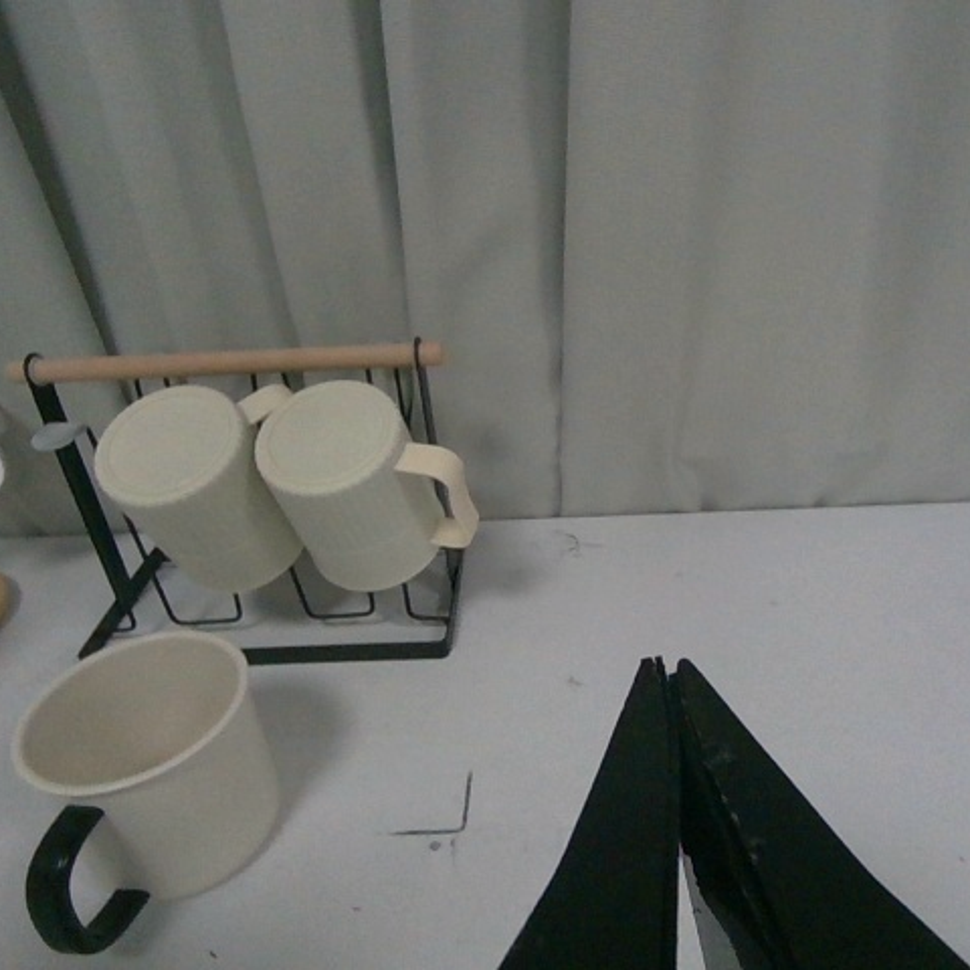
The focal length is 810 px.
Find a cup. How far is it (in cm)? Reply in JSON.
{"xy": [144, 738], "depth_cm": 39.5}
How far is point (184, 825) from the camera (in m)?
0.331
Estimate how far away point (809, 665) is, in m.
0.487
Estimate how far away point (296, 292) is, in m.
0.484
